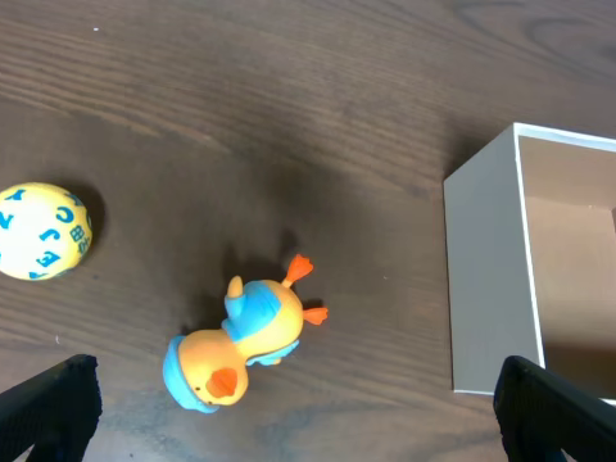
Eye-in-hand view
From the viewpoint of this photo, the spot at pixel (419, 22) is 454mm away.
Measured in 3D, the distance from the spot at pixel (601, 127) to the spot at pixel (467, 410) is 346mm.
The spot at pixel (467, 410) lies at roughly 332mm from the camera.
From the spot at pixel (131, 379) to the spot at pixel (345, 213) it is 211mm.
